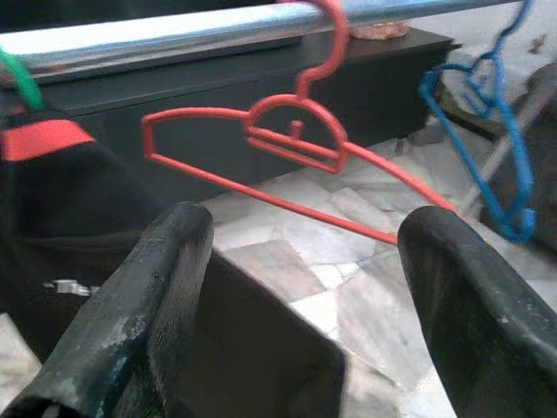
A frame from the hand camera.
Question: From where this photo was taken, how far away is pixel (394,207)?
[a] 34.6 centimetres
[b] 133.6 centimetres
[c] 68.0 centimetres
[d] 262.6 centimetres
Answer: b

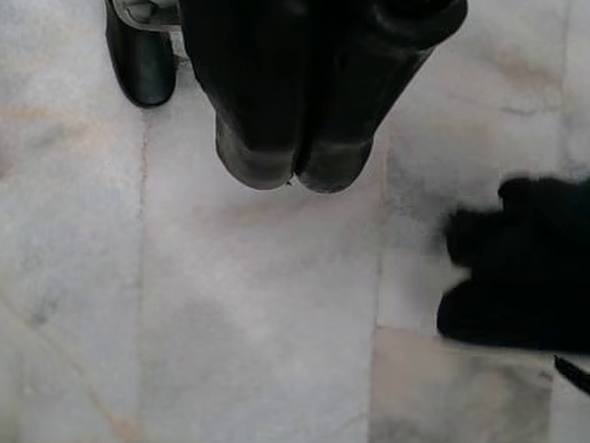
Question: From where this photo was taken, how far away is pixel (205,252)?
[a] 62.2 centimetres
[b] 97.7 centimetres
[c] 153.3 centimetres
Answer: a

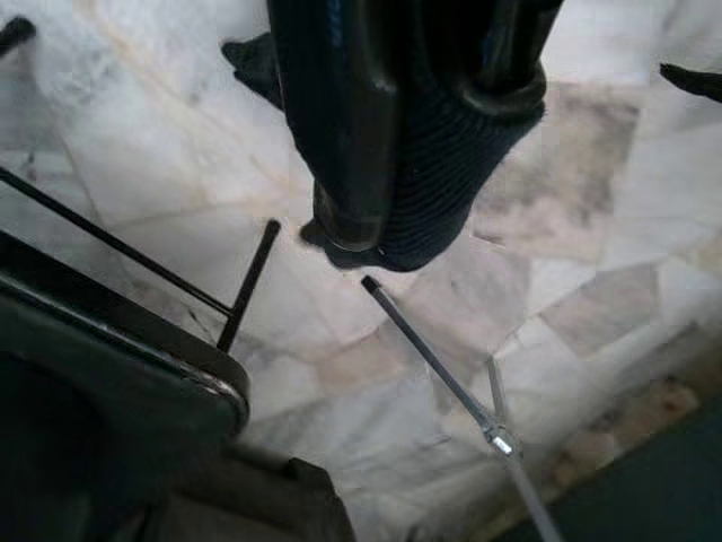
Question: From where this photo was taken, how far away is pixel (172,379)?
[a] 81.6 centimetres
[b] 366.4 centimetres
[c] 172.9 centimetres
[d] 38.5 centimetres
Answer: d

